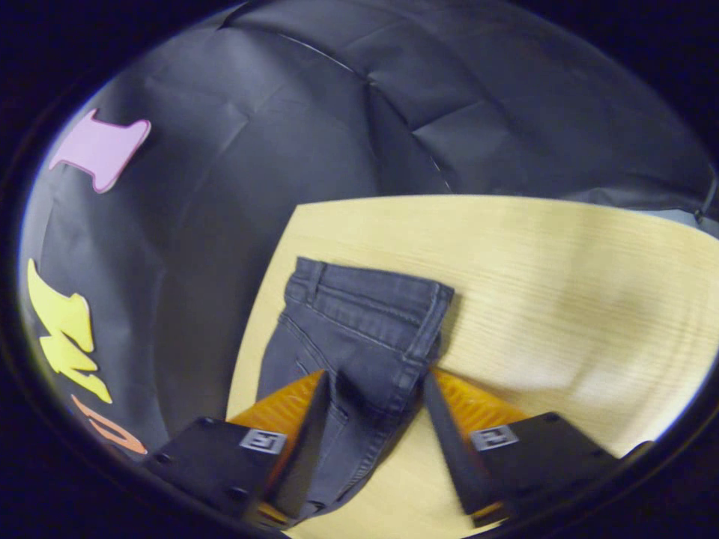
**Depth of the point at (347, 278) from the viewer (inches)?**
7.5 inches.

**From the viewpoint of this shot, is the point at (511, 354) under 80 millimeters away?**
No.

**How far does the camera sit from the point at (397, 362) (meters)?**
0.131 meters.

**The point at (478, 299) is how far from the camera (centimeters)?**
12.7 centimeters.

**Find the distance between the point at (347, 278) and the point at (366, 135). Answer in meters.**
0.465 meters.

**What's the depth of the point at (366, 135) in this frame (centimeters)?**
47.9 centimeters.

